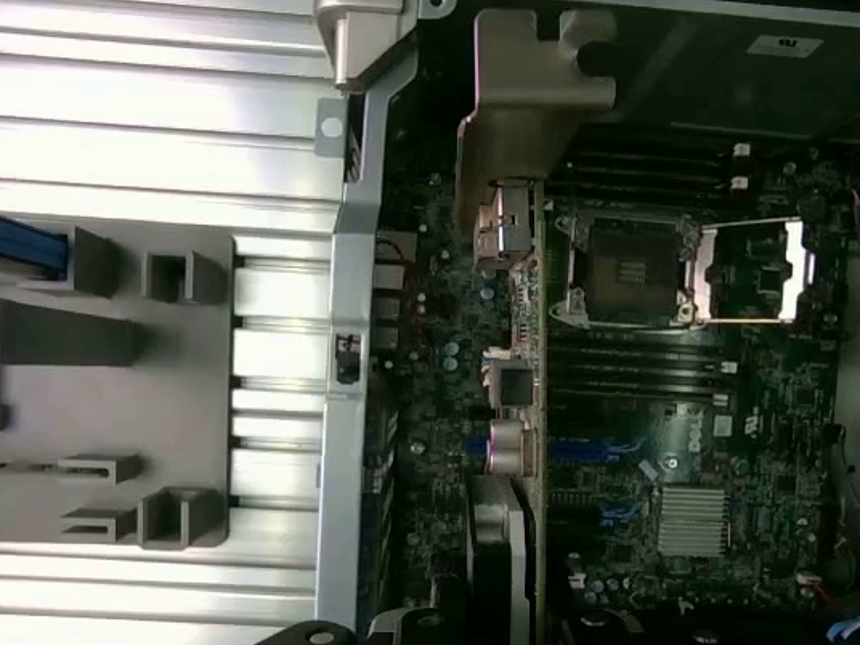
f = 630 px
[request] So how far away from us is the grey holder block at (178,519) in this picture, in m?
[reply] It's about 0.394 meters away.
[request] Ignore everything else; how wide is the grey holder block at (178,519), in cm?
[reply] 5.5 centimeters wide.
